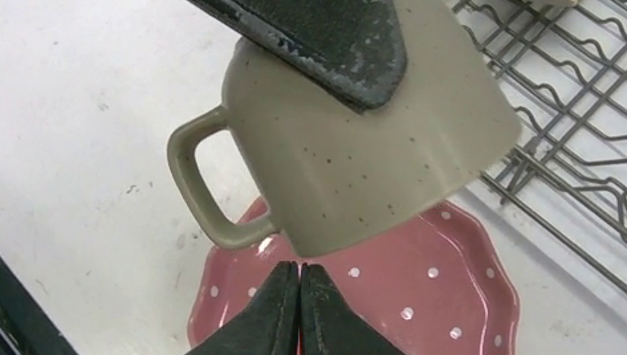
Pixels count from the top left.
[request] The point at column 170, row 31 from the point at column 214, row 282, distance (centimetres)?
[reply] 25.5 centimetres
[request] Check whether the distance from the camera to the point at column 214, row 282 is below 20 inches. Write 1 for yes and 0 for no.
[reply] 1
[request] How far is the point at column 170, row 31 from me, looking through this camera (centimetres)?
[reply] 51.5 centimetres
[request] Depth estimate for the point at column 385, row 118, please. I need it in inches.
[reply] 4.6 inches
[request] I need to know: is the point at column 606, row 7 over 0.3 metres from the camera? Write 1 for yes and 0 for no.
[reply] 1
